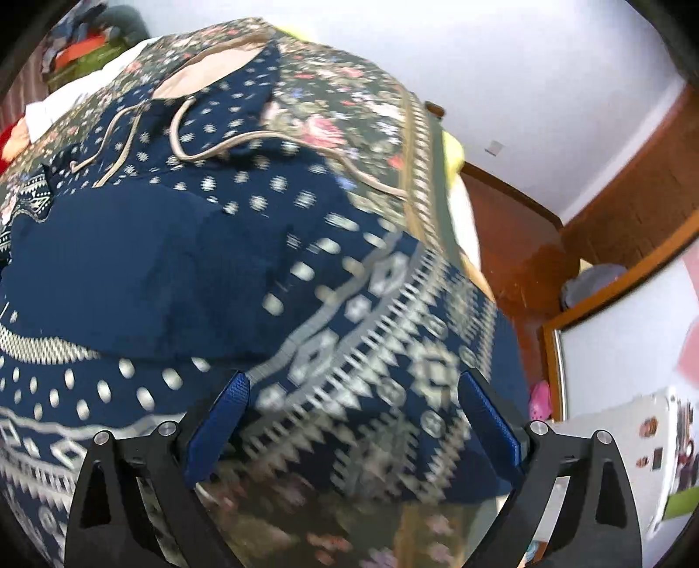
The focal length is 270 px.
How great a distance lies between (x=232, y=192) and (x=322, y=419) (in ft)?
0.511

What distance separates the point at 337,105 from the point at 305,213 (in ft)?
0.747

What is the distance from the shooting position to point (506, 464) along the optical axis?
0.061 metres

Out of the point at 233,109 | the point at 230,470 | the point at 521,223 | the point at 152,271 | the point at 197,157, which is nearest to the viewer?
the point at 230,470

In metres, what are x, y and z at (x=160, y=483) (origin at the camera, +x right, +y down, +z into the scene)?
(-0.046, 0.045, 0.040)

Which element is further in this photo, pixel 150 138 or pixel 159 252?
pixel 150 138

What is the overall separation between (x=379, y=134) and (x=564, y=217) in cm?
206.4

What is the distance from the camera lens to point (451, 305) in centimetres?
15.9

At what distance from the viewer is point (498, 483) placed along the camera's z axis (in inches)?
4.47

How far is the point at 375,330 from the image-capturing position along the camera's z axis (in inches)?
5.26

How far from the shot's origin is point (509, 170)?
1.372 m

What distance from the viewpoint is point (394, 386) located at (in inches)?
4.86

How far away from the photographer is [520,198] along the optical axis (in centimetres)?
151.8

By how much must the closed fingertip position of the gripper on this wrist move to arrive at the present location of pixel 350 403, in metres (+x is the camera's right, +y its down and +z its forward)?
(-0.002, 0.013, -0.013)

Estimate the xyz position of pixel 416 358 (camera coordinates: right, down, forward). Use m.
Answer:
(0.033, 0.033, 0.133)

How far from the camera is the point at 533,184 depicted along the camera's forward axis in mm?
1407

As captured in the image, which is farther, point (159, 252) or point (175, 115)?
point (175, 115)

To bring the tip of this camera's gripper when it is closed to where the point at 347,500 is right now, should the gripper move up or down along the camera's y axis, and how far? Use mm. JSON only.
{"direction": "down", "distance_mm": 58}

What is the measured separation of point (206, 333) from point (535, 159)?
1.870 m

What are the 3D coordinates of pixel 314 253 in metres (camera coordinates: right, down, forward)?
(-0.020, -0.021, 0.139)

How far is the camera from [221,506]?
83 mm

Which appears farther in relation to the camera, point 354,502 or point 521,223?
point 521,223

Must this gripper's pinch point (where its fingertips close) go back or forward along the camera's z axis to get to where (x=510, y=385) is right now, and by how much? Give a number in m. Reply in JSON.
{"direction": "forward", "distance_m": 0.037}

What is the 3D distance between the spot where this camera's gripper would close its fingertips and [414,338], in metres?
0.035

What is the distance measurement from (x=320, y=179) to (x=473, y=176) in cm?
165.3

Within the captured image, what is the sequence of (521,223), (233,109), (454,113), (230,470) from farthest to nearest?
(521,223), (454,113), (233,109), (230,470)

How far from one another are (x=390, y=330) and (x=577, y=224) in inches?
81.99
